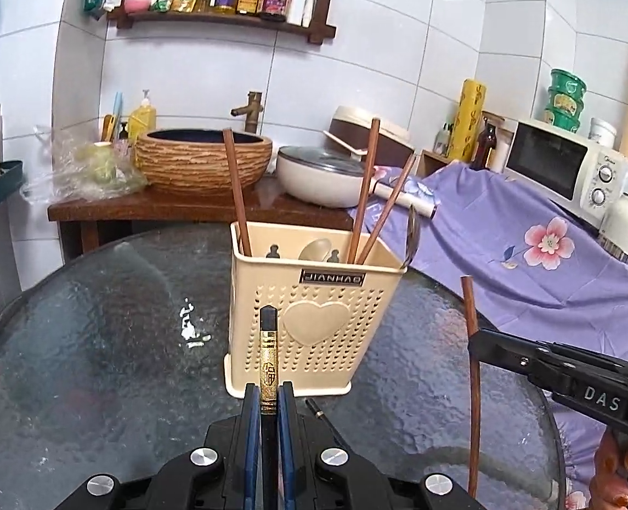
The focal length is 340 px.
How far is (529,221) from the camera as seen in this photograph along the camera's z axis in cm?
86.8

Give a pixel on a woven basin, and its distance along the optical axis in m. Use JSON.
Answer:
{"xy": [203, 159], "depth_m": 0.750}

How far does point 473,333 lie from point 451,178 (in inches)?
43.74

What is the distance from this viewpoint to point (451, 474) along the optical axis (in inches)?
10.40

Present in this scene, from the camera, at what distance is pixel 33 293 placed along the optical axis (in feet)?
1.170

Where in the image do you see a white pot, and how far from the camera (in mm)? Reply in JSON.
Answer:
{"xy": [321, 178], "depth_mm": 849}

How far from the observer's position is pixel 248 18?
0.886 meters

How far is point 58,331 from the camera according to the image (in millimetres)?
312

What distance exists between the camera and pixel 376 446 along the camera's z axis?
28.4 cm

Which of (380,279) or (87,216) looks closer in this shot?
(380,279)

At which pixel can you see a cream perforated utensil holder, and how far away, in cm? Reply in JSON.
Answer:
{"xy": [316, 315], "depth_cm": 27.4}

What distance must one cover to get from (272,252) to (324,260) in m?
0.052

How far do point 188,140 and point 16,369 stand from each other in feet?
3.051

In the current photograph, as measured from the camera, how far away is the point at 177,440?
24.2 cm

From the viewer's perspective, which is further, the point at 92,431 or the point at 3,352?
the point at 3,352

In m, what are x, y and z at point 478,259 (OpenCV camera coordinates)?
(0.450, -0.001, 0.843)

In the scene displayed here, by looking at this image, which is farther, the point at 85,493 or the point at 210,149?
the point at 210,149

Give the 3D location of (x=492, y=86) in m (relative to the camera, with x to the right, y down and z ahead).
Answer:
(0.789, -0.756, 1.187)

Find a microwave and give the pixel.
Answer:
(563,162)

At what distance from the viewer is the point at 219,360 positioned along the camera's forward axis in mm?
344

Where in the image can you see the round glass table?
(96, 375)

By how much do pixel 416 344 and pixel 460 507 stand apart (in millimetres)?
424

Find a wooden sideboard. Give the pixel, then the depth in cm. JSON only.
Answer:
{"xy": [162, 205], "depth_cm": 73.5}
